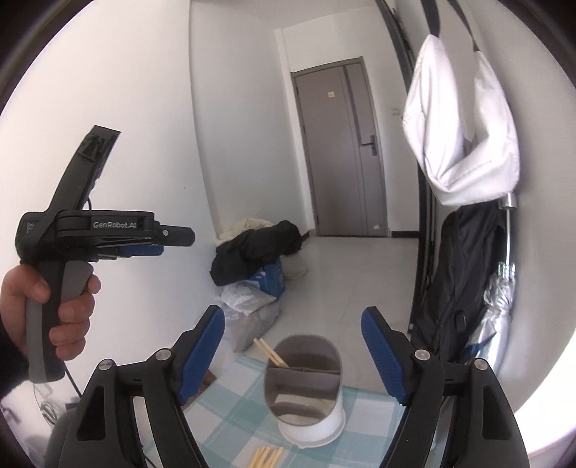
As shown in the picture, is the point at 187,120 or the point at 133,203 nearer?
the point at 133,203

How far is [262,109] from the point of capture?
1.702m

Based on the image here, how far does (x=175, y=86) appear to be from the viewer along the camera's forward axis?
34.99 inches

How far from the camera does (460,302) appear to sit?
0.955 ft

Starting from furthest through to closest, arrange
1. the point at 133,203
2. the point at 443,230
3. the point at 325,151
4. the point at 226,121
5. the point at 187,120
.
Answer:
1. the point at 325,151
2. the point at 226,121
3. the point at 187,120
4. the point at 133,203
5. the point at 443,230

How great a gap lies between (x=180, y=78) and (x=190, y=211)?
0.850 meters

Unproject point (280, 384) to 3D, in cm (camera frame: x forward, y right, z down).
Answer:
(28.7, -2.1, 20.1)

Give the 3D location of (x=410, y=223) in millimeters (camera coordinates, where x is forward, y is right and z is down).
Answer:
(2125, 1235, -276)

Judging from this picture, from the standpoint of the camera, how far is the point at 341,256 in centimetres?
202.9

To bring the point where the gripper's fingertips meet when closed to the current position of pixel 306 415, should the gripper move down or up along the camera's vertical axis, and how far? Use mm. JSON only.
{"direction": "down", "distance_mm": 187}

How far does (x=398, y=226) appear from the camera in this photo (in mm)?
2206

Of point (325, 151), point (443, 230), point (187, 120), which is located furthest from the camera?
point (325, 151)

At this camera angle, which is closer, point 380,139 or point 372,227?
point 380,139

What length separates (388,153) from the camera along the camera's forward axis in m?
1.945

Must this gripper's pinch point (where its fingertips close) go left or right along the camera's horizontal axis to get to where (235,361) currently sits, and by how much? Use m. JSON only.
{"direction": "left", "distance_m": 0.143}

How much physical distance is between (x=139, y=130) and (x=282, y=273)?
50.87 inches

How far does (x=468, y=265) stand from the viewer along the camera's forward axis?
0.271 metres

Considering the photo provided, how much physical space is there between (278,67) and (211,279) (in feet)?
7.566

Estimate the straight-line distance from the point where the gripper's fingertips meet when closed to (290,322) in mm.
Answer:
1170

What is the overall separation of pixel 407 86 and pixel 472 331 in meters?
0.806

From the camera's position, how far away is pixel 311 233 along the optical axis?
2.671 metres

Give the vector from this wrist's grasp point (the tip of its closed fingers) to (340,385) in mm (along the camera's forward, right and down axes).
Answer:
(113, 58, 137)

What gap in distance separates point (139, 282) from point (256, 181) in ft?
3.895

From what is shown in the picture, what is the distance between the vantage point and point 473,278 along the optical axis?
0.270 metres

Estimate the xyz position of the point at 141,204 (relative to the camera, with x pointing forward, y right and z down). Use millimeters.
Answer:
(864, -734, -217)

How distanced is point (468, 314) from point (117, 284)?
3.941 feet

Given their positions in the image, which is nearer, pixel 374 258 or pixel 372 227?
pixel 374 258
